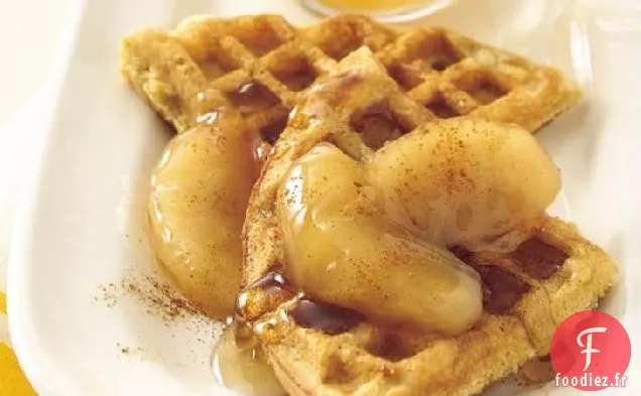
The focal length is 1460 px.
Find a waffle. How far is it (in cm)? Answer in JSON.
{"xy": [314, 50], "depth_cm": 43.2}
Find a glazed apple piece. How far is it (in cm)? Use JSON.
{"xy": [368, 251], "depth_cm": 33.5}
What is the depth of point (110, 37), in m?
0.430
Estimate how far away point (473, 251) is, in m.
0.359
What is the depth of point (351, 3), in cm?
49.6
